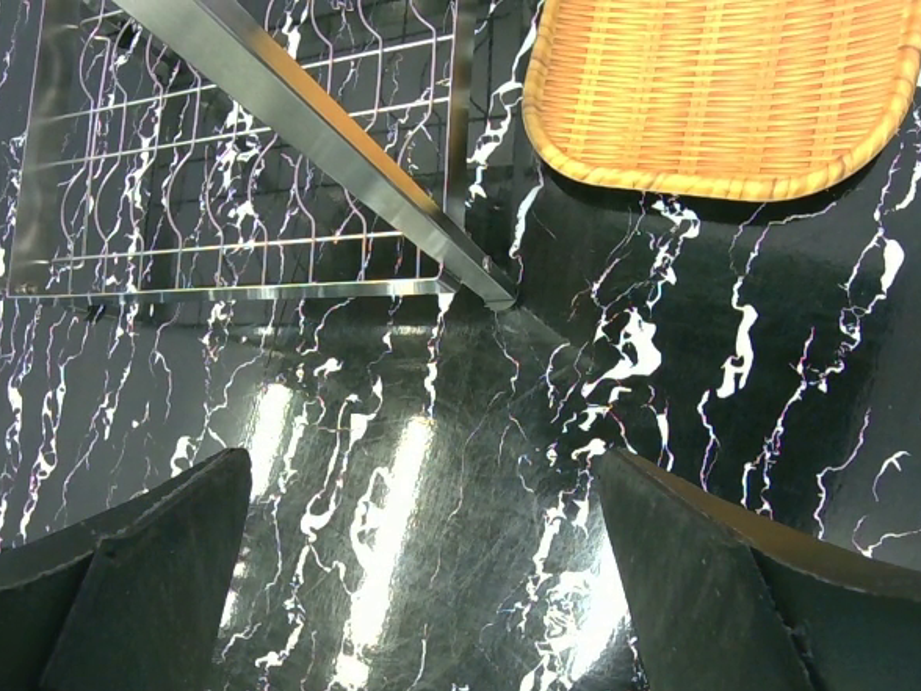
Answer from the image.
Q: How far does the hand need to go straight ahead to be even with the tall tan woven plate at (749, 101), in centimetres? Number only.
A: 25.4
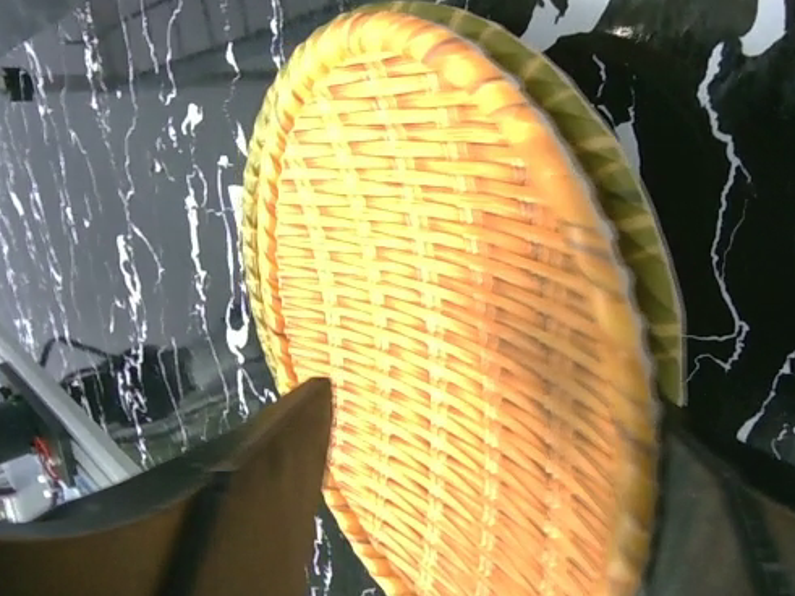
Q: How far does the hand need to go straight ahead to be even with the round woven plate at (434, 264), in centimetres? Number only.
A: 3.5
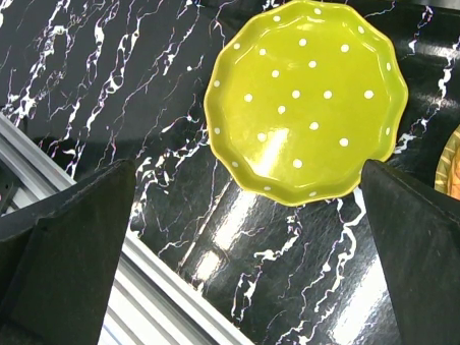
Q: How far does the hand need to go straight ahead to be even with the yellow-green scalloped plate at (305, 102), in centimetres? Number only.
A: 17.7
